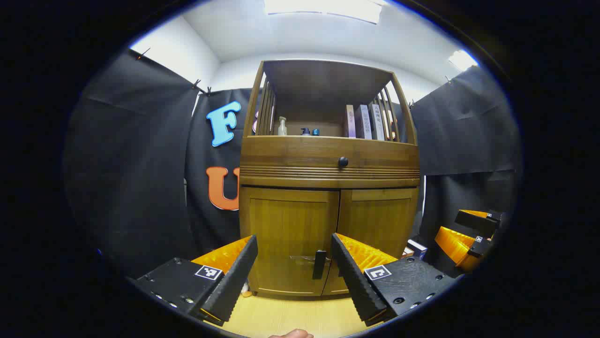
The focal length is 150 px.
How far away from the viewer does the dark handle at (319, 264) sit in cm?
35.5 cm

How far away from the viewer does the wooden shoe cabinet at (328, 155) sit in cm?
37.6 cm

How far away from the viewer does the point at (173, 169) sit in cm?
63.0 cm

